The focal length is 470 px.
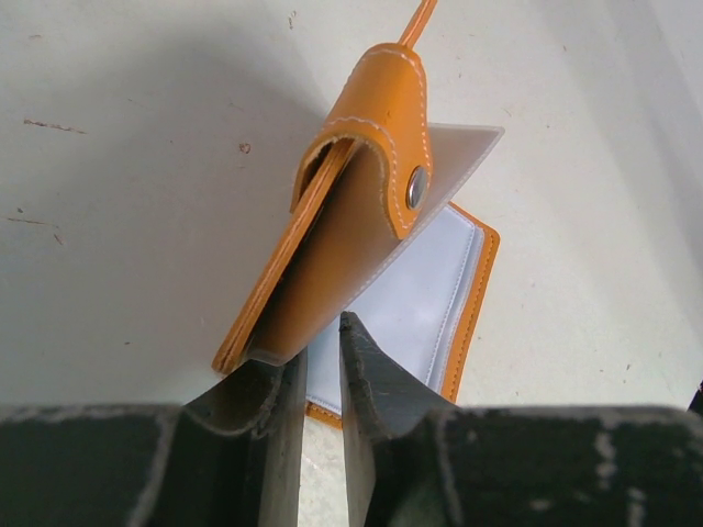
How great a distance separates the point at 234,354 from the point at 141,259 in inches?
2.24

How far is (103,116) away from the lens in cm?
13.8

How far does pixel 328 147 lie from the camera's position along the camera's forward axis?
0.332 ft

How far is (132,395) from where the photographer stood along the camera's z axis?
13.1 cm

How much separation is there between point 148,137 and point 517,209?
0.170 metres

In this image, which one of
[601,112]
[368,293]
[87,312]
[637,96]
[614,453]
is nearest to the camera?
[614,453]

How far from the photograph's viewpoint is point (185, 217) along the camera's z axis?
147 millimetres

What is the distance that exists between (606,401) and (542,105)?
0.159 m

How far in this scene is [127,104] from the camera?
0.142 metres

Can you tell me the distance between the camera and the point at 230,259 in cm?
15.3

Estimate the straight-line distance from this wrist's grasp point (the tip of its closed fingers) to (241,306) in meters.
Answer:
0.027

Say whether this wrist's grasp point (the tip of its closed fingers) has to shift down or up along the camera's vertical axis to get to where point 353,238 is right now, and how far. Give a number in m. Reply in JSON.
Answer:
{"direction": "up", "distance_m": 0.024}

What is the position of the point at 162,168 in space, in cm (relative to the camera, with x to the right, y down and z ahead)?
(-6.0, -3.0, 14.5)

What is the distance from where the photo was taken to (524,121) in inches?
9.71

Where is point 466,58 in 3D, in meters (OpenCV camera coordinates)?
(0.055, -0.099, 0.229)

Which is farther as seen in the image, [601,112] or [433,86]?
[601,112]

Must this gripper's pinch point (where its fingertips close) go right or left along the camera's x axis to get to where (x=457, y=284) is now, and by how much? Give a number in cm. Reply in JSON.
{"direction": "right", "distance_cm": 5.4}

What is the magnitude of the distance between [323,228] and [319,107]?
86mm

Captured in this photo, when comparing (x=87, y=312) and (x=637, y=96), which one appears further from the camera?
(x=637, y=96)

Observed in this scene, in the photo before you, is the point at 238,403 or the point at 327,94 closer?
the point at 238,403

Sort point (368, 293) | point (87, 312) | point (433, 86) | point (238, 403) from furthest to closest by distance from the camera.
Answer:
point (433, 86) > point (368, 293) > point (87, 312) > point (238, 403)

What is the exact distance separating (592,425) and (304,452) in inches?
5.44

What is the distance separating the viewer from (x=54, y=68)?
13.2 cm

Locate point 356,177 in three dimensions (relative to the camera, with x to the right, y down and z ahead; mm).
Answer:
(1, -20, 111)

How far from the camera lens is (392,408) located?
75mm

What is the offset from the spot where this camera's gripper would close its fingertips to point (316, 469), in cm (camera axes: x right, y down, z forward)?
(-0.3, 5.1, 0.9)
